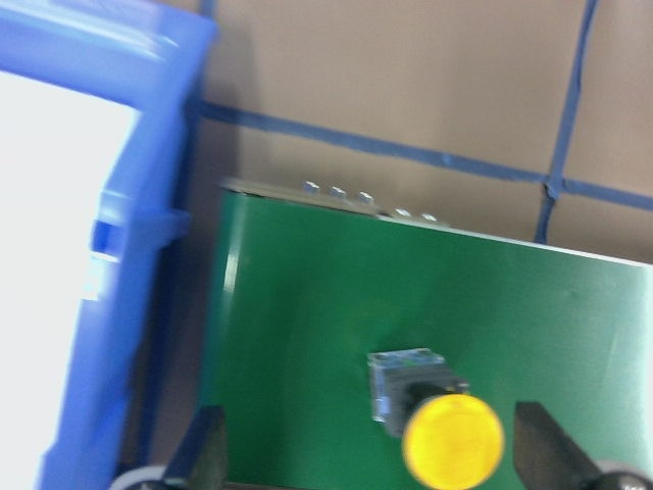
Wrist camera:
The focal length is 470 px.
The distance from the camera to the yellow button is 7 in.
